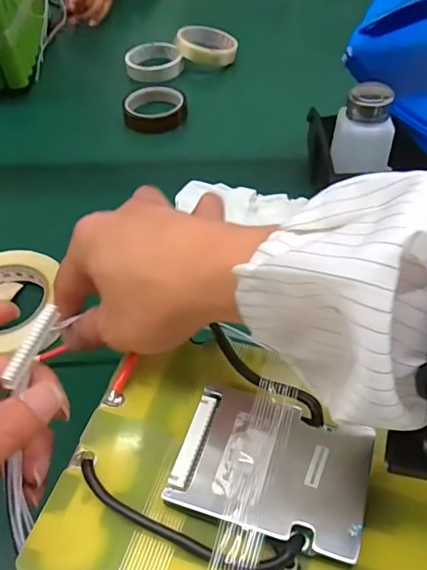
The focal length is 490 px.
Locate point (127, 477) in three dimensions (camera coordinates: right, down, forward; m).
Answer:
(-0.040, 0.089, 0.215)

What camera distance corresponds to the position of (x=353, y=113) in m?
0.483

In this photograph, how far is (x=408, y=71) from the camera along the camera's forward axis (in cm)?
54.7

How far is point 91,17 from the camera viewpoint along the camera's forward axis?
92.7 centimetres

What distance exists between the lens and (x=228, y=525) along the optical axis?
187 mm

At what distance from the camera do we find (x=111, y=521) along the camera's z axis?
0.200 meters

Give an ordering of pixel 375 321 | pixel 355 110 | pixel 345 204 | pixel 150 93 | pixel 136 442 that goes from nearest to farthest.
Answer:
1. pixel 375 321
2. pixel 345 204
3. pixel 136 442
4. pixel 355 110
5. pixel 150 93

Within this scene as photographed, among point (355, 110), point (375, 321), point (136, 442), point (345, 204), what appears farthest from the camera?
point (355, 110)

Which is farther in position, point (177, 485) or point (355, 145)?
point (355, 145)

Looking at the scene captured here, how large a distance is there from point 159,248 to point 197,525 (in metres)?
0.118

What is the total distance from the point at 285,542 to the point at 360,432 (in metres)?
0.062

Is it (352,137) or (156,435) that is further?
(352,137)

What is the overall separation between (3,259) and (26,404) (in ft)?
1.109

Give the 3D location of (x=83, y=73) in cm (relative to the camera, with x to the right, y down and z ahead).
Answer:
(-23.8, -38.0, 92.4)

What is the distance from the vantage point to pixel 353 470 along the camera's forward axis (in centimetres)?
20.3

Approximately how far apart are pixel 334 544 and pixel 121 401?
4.74 inches

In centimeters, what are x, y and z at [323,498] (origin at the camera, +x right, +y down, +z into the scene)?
(4.5, 8.9, 19.5)

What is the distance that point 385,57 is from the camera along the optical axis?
0.568 meters

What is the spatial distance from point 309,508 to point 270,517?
1.7cm

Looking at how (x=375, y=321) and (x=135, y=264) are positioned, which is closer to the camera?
(x=375, y=321)

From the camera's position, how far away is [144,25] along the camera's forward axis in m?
0.978

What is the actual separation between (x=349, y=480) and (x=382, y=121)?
37.4 centimetres

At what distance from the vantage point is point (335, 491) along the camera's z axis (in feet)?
0.645
